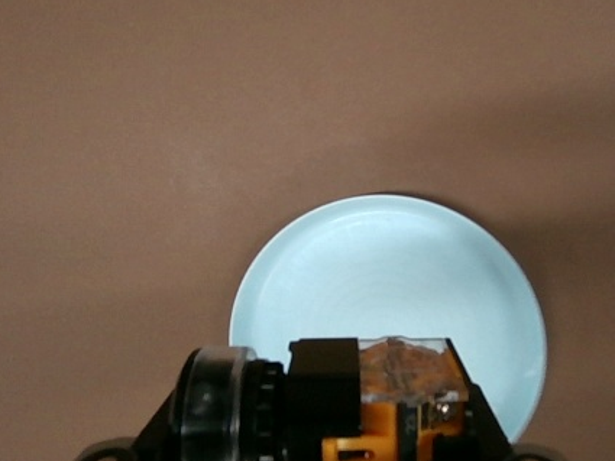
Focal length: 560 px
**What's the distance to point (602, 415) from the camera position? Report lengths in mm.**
About 327 millimetres.

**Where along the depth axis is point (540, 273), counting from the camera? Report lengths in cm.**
About 32.1 centimetres.

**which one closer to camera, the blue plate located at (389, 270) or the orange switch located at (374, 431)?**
The orange switch.

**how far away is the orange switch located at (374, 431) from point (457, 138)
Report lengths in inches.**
About 9.0 inches.

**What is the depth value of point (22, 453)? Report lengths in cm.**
About 41.0 centimetres.

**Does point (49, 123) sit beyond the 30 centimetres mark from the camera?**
Yes.

